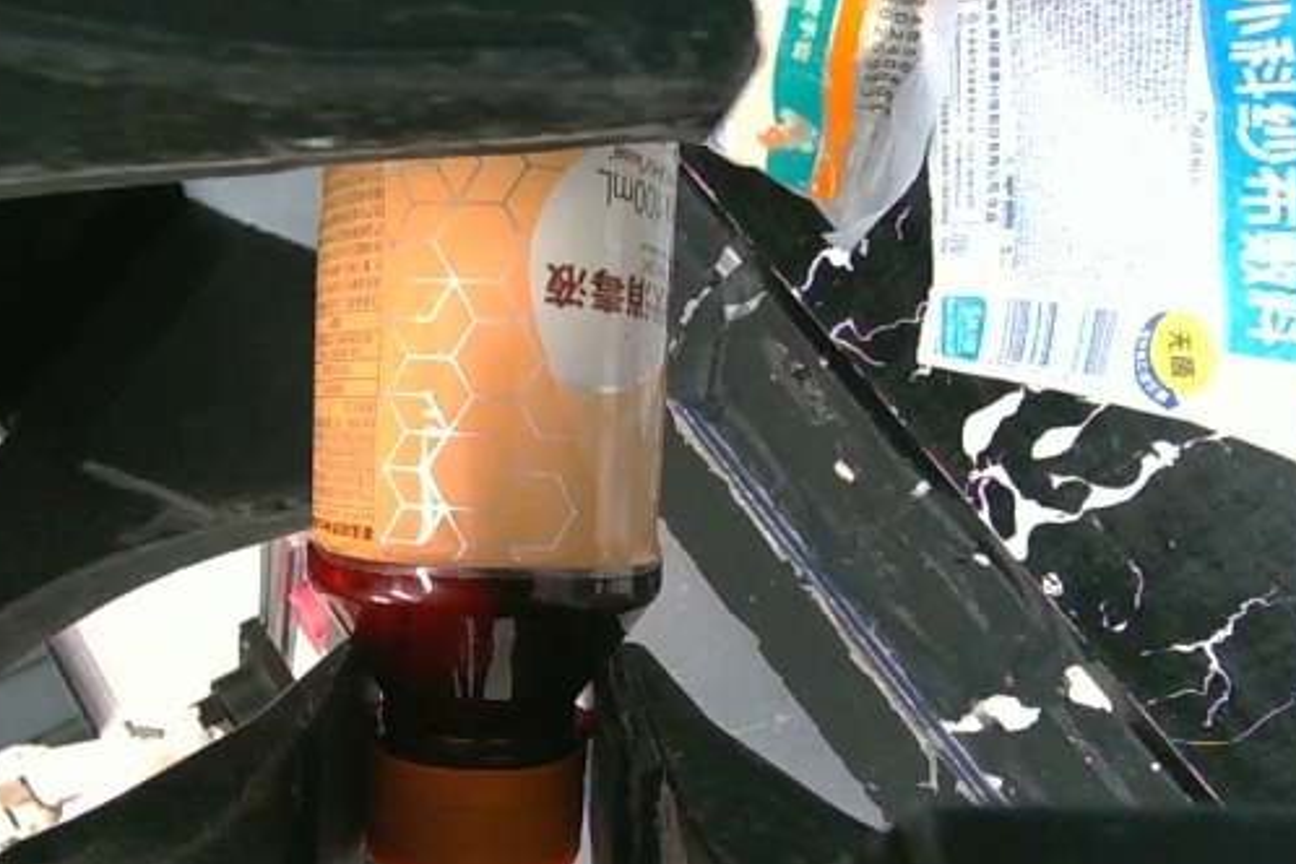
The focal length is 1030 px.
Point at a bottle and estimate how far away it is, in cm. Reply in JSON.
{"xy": [493, 290], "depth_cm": 10.7}
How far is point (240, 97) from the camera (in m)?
0.076
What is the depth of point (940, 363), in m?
0.255
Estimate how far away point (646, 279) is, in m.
0.115
